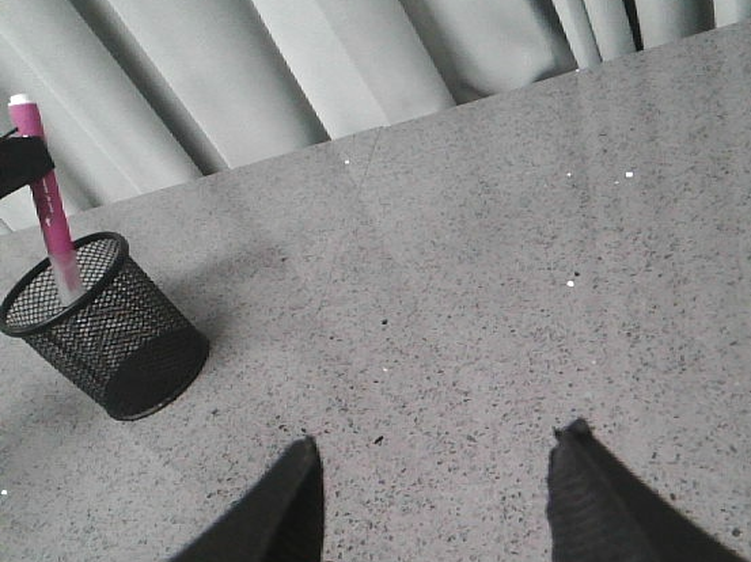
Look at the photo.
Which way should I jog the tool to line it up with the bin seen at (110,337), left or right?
left
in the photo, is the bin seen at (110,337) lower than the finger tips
no
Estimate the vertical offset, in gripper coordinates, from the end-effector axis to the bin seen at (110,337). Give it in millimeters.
down 93
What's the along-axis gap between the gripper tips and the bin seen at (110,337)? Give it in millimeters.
281
